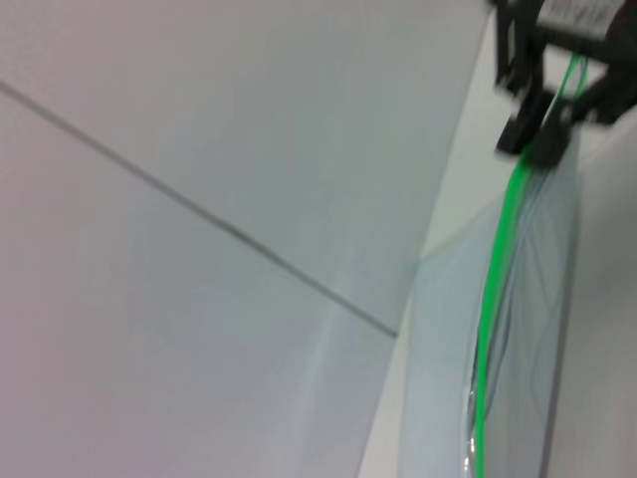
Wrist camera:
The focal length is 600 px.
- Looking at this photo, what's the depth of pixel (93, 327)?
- Somewhere near 35.8 cm.
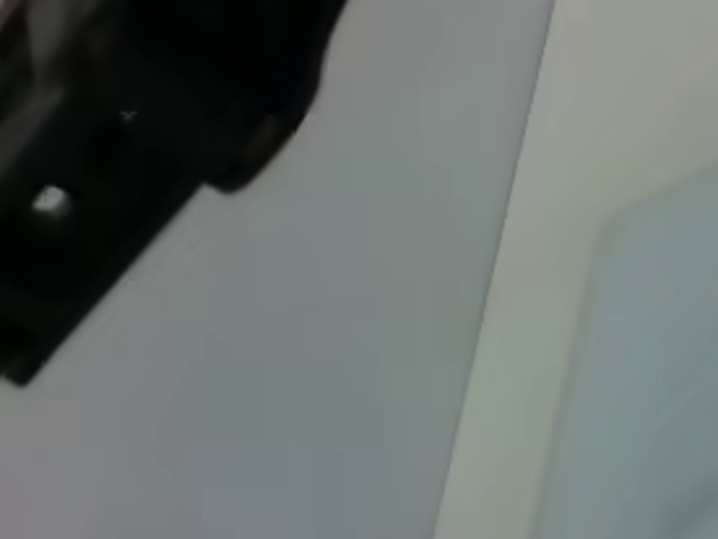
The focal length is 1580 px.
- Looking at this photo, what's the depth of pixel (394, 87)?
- Somewhere near 49.0 cm.
